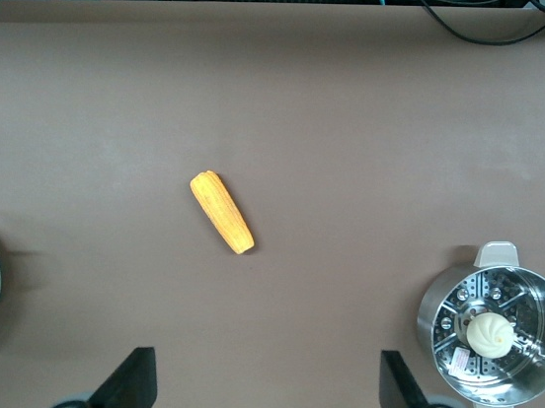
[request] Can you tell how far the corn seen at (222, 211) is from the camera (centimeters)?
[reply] ~65.2 centimeters
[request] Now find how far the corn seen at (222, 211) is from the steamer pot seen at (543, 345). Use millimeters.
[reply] ~610 millimeters
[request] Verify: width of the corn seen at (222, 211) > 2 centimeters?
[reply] yep
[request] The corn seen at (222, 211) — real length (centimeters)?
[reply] ~15.6 centimeters
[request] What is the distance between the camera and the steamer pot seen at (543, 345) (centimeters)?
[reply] ~66.9 centimeters
